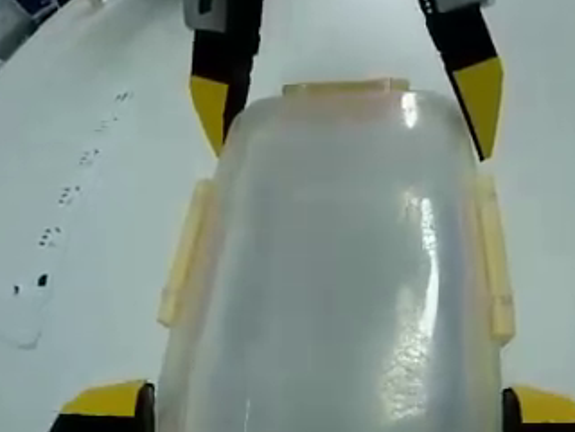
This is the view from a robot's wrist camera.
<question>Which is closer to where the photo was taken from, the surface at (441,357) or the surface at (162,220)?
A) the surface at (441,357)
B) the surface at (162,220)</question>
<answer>A</answer>
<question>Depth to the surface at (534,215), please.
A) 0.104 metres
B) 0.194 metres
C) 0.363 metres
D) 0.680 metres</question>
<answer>B</answer>
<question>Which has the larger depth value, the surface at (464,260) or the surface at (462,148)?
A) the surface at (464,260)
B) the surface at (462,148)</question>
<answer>B</answer>
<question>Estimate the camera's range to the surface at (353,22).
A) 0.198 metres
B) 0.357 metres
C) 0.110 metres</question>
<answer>B</answer>
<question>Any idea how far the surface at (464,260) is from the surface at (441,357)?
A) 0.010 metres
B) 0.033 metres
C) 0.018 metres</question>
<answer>B</answer>
